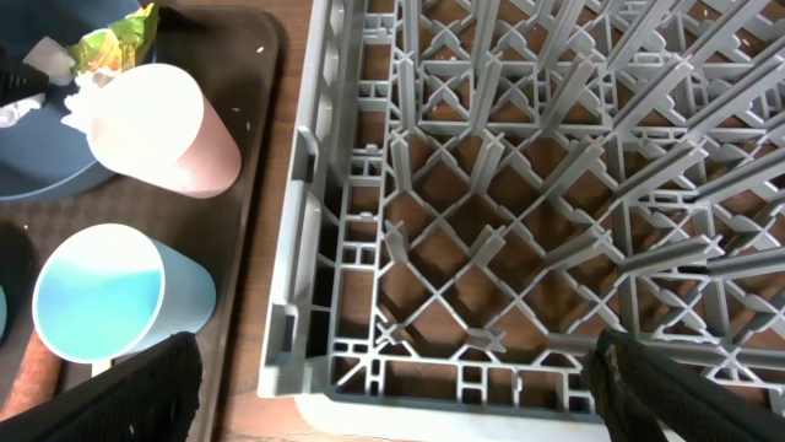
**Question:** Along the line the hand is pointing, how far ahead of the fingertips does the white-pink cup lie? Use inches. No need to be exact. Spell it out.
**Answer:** eight inches

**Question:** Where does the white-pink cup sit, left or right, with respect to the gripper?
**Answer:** left

